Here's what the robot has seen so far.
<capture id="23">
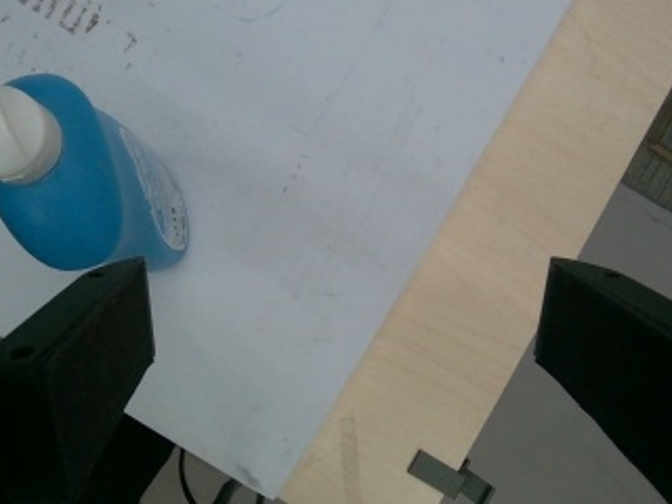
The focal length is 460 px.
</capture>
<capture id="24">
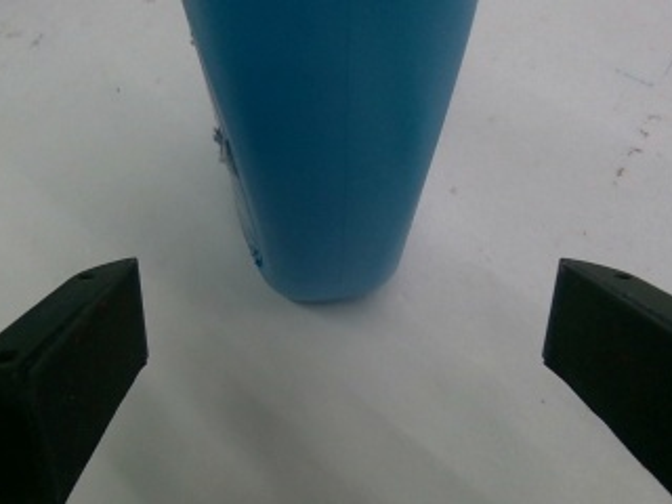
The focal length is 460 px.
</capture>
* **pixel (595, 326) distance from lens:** 8.6 cm
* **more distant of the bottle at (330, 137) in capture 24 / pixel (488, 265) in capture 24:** Pixel (488, 265) in capture 24
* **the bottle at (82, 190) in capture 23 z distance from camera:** 17.5 cm
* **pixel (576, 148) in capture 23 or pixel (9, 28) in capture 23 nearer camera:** Pixel (9, 28) in capture 23
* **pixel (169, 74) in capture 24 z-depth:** 18.0 cm
